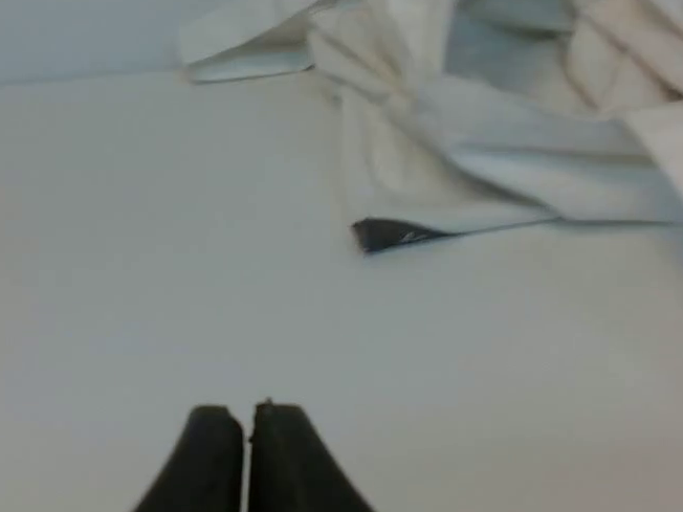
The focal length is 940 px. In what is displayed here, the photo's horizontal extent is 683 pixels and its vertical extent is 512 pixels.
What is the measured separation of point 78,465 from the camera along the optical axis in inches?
12.89

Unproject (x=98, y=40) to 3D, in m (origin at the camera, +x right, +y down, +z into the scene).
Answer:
(-0.151, -0.135, 0.576)

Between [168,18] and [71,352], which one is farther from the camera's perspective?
[168,18]

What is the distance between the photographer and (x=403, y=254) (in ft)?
1.41

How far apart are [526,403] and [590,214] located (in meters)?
0.12

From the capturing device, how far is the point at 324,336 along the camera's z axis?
0.38m

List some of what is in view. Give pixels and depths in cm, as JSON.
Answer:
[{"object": "bag", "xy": [526, 61], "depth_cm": 56.5}]

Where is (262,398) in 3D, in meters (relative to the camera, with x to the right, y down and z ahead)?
(-0.030, 0.054, 0.355)

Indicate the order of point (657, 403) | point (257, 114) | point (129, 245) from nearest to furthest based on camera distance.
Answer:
point (657, 403)
point (129, 245)
point (257, 114)

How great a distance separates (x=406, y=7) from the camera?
0.45 m

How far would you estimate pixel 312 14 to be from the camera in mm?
532

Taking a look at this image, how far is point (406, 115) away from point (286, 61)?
15.2 cm

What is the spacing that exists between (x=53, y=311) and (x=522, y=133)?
212 millimetres

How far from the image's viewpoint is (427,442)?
0.34 m

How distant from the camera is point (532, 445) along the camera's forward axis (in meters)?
0.34

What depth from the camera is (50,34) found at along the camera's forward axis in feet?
1.86

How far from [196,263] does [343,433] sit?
121 mm

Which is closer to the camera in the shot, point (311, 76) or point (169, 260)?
point (169, 260)
